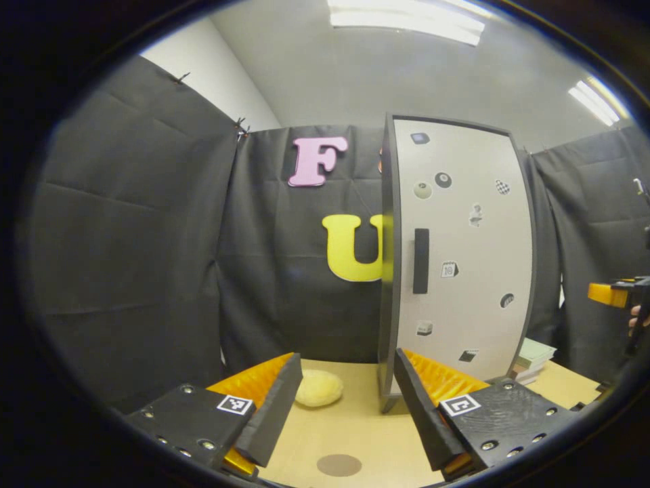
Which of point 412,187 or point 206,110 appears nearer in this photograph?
point 412,187

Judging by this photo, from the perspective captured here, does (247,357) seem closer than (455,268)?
No

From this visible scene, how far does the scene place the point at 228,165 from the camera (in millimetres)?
1087

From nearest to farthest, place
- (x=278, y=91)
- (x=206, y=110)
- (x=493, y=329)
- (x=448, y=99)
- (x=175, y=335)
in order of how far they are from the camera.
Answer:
1. (x=493, y=329)
2. (x=175, y=335)
3. (x=206, y=110)
4. (x=448, y=99)
5. (x=278, y=91)

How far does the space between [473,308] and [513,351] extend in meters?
0.241

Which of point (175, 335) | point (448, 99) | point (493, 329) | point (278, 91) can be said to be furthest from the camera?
point (278, 91)

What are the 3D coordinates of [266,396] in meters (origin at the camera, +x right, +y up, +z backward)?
(-0.036, -0.097, -0.091)

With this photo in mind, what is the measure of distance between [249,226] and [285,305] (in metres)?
0.468

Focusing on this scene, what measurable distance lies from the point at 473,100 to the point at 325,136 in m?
2.070

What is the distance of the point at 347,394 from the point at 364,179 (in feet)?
3.320

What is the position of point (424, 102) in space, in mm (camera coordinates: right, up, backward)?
(1095, 1882, -1804)

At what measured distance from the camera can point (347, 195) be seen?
956 millimetres

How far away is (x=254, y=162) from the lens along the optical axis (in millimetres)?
1069

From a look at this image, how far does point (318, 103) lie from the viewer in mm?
2272

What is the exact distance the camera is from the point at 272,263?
3.297ft

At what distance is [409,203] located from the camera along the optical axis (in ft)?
1.312

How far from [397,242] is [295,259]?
2.103 ft

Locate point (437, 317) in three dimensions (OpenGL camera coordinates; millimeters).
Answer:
(230, -174, -380)

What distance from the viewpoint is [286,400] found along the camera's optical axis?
0.346ft

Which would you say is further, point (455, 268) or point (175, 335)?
point (175, 335)

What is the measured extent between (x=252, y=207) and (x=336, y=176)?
17.76 inches

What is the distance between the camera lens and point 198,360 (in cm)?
76.8

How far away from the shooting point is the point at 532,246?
34.4cm
